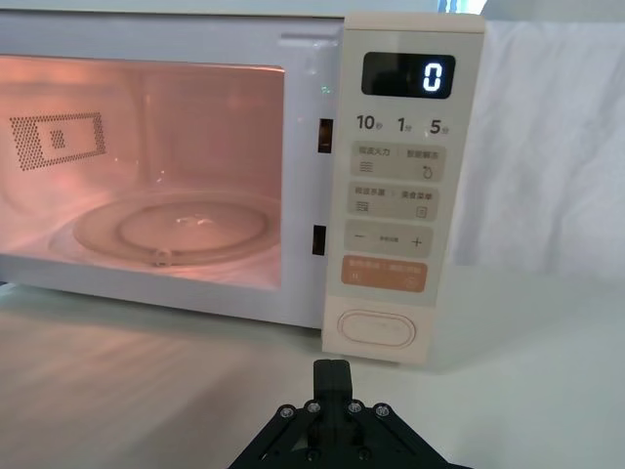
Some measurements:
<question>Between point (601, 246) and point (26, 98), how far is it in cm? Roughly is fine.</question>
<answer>73 cm</answer>
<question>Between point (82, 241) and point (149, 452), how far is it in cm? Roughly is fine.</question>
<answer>25 cm</answer>
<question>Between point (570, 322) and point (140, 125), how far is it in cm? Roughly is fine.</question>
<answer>58 cm</answer>
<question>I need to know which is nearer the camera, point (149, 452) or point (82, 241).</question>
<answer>Point (149, 452)</answer>
